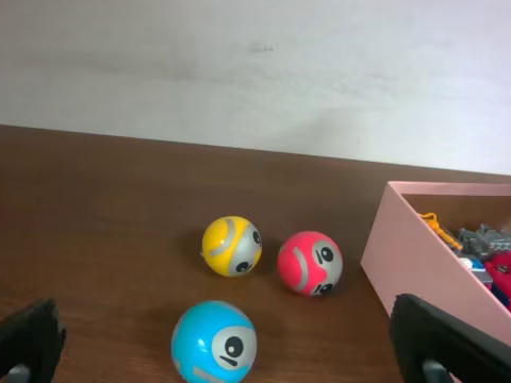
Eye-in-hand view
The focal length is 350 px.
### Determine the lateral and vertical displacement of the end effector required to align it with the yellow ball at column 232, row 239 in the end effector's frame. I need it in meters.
right by 0.002 m, down by 0.107 m

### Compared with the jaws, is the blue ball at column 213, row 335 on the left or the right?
left

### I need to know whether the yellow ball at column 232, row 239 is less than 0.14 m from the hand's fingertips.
no

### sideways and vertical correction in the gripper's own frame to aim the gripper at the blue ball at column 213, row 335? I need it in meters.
left by 0.010 m, down by 0.107 m

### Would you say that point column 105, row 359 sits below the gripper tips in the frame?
yes

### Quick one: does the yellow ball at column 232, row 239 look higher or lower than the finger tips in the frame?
higher

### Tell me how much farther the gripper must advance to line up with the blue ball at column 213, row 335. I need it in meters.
0.087 m

